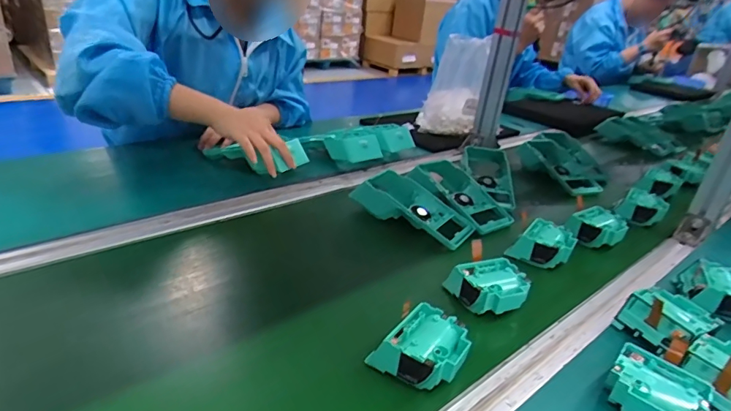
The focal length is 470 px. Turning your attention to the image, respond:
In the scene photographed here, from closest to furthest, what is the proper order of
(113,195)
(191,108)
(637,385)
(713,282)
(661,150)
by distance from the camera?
(637,385)
(713,282)
(191,108)
(113,195)
(661,150)

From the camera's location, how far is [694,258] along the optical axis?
24.82 inches

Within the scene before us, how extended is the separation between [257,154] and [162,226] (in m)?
0.179

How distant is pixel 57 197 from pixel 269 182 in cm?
40.0

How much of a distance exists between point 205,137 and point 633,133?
3.619 feet

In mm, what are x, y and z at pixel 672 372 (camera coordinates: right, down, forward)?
(277, 151, 422)

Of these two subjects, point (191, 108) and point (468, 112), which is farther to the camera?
point (468, 112)

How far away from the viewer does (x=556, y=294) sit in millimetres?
635

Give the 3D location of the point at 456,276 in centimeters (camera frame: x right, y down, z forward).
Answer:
(10.8, 8.3, 55.2)

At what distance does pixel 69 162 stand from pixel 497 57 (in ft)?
2.942

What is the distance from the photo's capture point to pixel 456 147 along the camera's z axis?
1059mm

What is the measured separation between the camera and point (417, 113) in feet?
4.032

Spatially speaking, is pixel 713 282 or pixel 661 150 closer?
pixel 713 282

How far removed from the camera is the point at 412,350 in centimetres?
41.2

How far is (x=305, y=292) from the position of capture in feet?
2.866

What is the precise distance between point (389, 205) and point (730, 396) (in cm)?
43.9

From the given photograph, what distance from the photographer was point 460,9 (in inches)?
64.87

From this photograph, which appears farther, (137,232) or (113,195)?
(113,195)

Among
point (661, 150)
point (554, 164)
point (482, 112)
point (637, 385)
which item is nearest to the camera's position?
point (637, 385)

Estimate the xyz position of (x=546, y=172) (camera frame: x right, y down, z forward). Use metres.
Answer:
(0.369, -0.066, 0.953)

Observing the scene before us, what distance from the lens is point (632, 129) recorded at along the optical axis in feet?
4.178

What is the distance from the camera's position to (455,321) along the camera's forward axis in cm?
45.1

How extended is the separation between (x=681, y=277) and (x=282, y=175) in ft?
2.015
